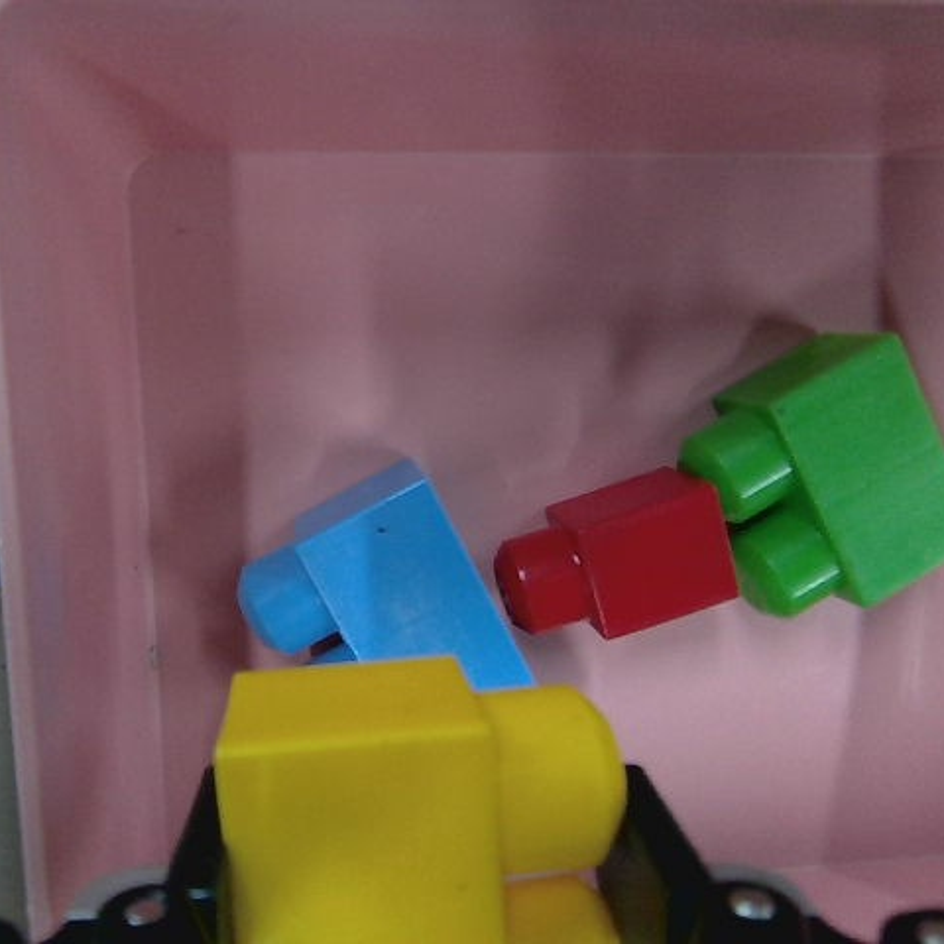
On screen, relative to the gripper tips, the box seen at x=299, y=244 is higher.
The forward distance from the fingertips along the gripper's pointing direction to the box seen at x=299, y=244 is 3.7in.
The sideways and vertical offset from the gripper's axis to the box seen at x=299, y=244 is 1.2in left and 4.3in up.
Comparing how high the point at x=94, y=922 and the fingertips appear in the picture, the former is lower.
